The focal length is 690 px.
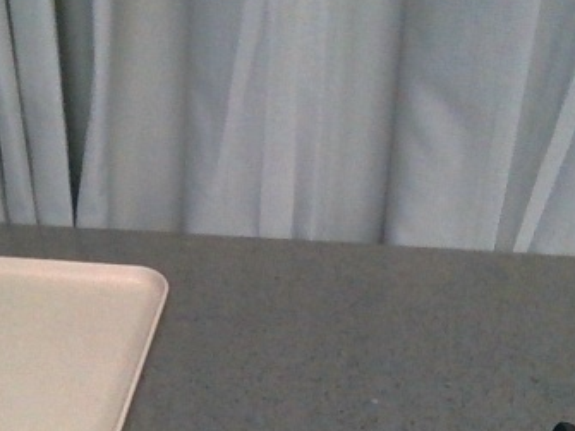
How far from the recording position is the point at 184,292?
22.59 inches

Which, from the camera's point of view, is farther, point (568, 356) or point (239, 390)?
point (568, 356)

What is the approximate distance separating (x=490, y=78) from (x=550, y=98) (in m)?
0.051

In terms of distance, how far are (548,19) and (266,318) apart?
0.303m

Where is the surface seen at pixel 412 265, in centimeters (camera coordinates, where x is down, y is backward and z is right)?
(4.6, -63.6, 11.2)

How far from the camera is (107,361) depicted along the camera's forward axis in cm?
48.4

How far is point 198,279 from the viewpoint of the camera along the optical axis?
59.6cm

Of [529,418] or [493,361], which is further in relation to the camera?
[493,361]

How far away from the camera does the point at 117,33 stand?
1.909ft

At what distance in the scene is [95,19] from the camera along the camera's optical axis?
1.848 ft

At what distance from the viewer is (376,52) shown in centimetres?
60.2

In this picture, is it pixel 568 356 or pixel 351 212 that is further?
pixel 351 212

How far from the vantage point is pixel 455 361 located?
20.05 inches

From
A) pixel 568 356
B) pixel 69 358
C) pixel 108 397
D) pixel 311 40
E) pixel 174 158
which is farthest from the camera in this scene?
pixel 174 158

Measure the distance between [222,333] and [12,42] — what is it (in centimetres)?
31.6

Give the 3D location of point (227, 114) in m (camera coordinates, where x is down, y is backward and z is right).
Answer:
(-0.085, -0.589, -0.052)

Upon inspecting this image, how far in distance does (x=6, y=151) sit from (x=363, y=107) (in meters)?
0.335

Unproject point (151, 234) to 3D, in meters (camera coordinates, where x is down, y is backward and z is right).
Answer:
(0.019, -0.668, -0.134)

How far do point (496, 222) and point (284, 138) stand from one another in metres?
0.204

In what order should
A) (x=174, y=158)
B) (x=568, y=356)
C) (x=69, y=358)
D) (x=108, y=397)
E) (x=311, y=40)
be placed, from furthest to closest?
(x=174, y=158)
(x=311, y=40)
(x=568, y=356)
(x=69, y=358)
(x=108, y=397)

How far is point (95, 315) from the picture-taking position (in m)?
0.535

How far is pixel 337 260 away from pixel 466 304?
12.2 centimetres

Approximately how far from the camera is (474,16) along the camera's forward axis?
539 millimetres
